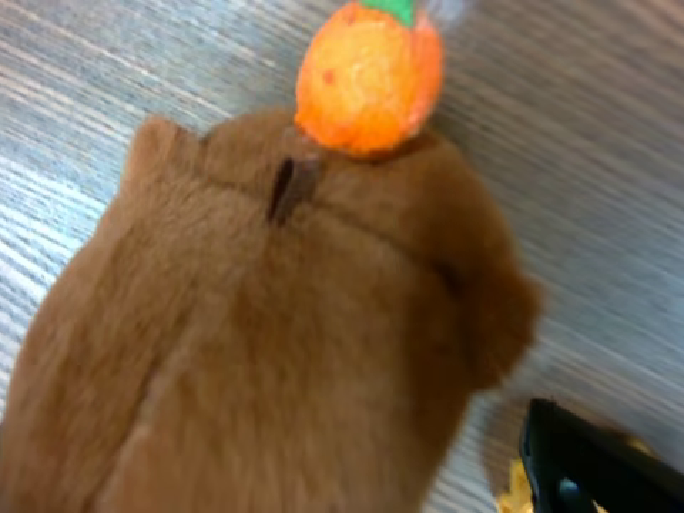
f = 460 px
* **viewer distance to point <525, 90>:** 10.5 cm
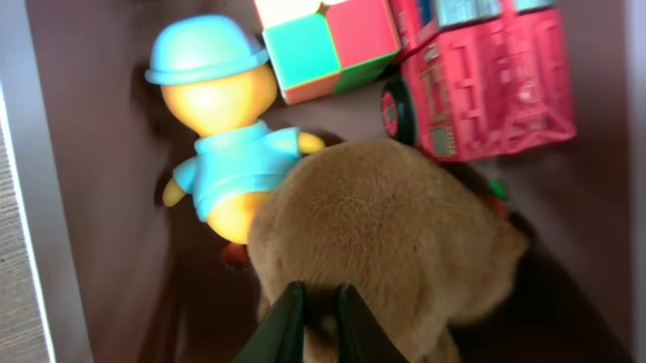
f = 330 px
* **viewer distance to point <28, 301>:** 18.7 cm
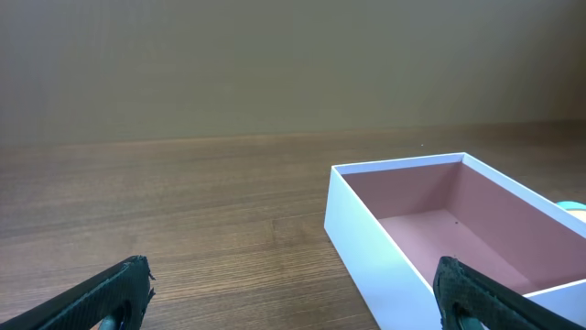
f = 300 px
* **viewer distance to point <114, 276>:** 7.8 cm
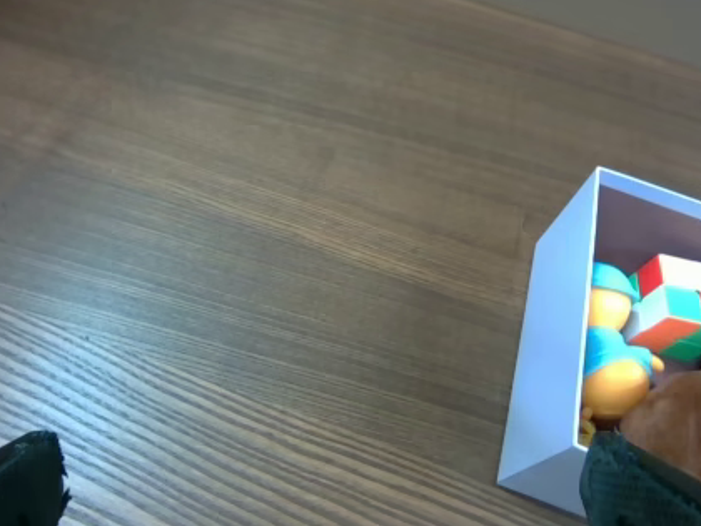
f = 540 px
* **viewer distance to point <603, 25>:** 59.5 cm
